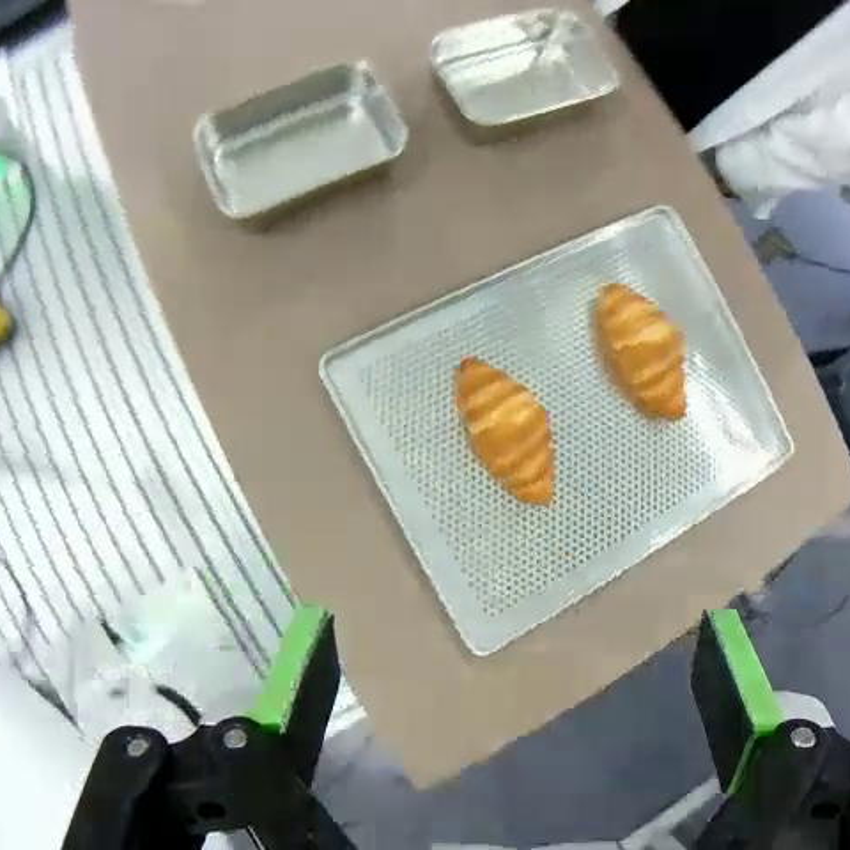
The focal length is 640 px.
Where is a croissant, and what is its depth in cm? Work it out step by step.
Position in the image: (507, 420)
Edge pixels: (485, 363), (535, 503)
Span in the image = sqrt((535 - 485)**2 + (503 - 363)**2) = 149 px
Actual span ~ 13.2 cm
Depth = focal length * actual span / span in the image = 640 * 13.2 / 149 = 56.7 cm
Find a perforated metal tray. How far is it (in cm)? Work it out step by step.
Position in the image: (507, 562)
Edge pixels: (490, 278), (640, 559)
Span in the image = sqrt((640 - 490)**2 + (559 - 278)**2) = 319 px
Actual span ~ 30.9 cm
Depth = focal length * actual span / span in the image = 640 * 30.9 / 319 = 62.0 cm
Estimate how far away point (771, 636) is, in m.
1.65
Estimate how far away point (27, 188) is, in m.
0.60
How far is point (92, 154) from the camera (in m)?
0.63
